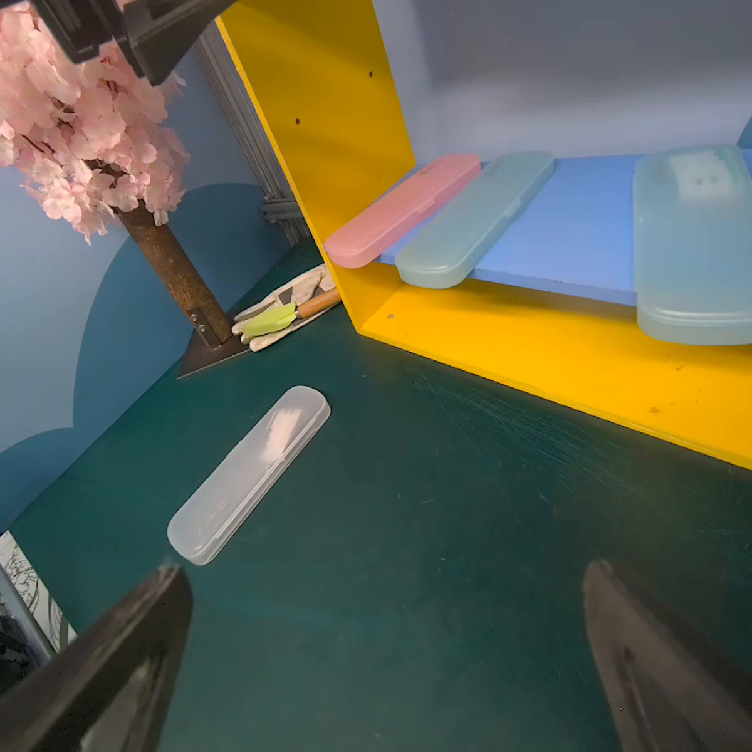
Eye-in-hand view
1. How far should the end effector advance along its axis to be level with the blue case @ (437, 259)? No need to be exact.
Approx. 13 in.
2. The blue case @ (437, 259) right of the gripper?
Yes
